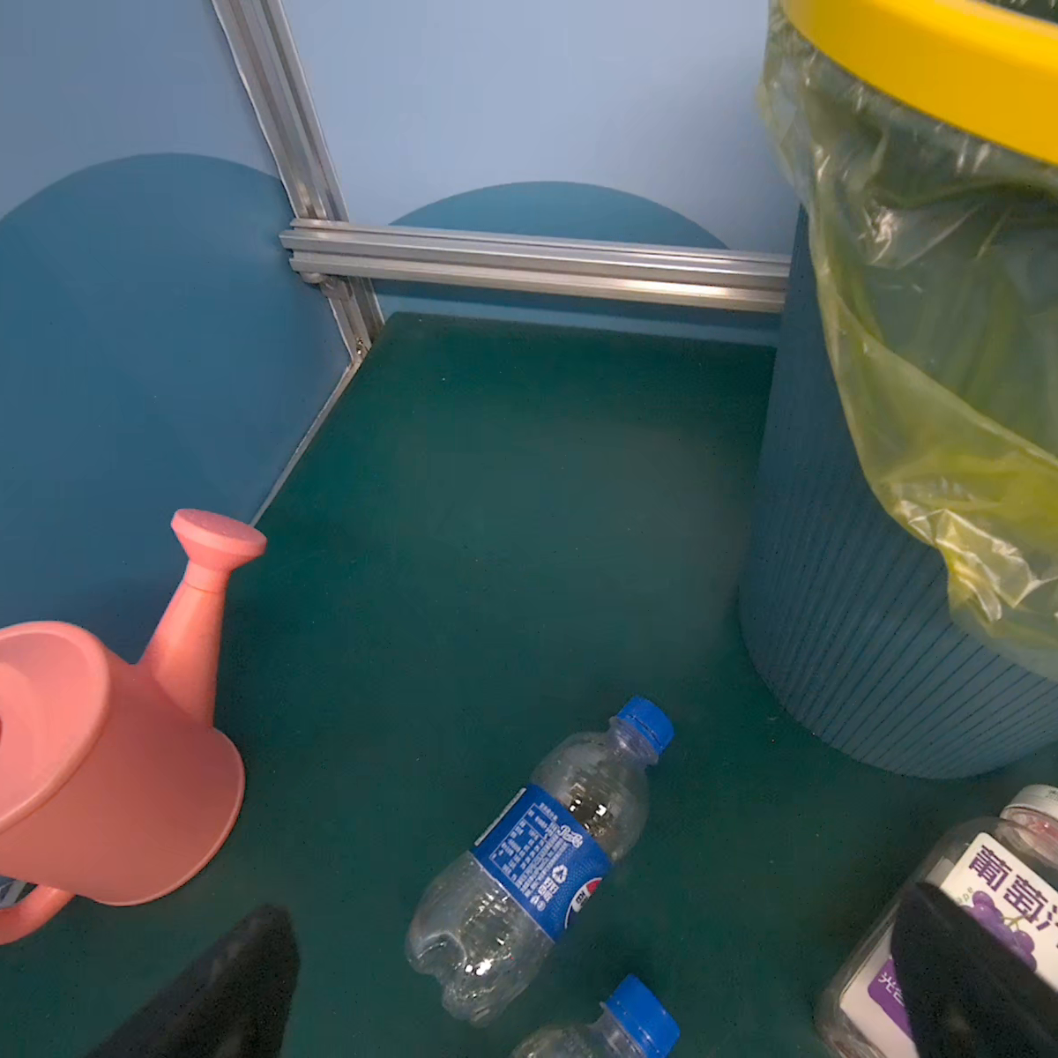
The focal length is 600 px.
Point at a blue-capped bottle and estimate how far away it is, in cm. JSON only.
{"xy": [504, 897], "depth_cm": 25.7}
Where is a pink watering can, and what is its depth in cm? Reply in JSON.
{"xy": [46, 765], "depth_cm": 23.0}
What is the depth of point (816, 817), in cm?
32.5
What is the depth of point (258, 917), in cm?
8.9
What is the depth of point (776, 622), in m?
0.33
